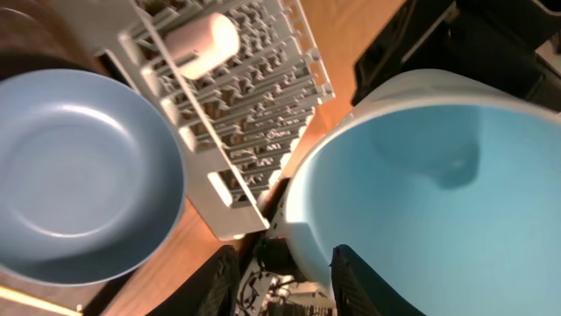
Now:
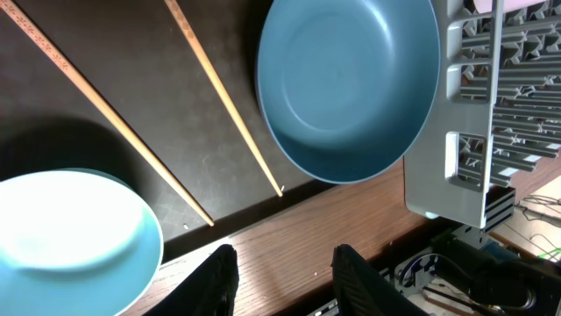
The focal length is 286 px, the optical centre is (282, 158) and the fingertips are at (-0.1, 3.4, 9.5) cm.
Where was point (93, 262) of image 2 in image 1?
out of view
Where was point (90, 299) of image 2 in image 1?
out of view
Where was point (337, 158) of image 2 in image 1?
[124, 244]
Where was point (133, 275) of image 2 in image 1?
out of view
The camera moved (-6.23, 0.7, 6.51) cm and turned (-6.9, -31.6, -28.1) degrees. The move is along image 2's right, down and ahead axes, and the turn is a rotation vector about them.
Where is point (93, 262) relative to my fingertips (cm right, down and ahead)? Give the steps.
Same point in image 1: out of view, so can't triangulate
Depth by eye ≈ 23.3 cm
Right of the camera ≈ -15.7 cm
Down from the camera ≈ 8.5 cm
Offset = (right, down, depth) - fingertips = (-15.7, 8.5, 23.3) - (-0.1, 3.4, 9.5) = (-15.6, 5.1, 13.8) cm
Would closing now pinch that exact spot? no
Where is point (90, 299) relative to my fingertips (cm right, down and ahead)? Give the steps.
Same point in image 1: out of view, so can't triangulate
Depth by eye ≈ 21.4 cm
Right of the camera ≈ -14.6 cm
Down from the camera ≈ 10.7 cm
Offset = (right, down, depth) - fingertips = (-14.6, 10.7, 21.4) - (-0.1, 3.4, 9.5) = (-14.5, 7.3, 11.9) cm
Would closing now pinch that exact spot? no
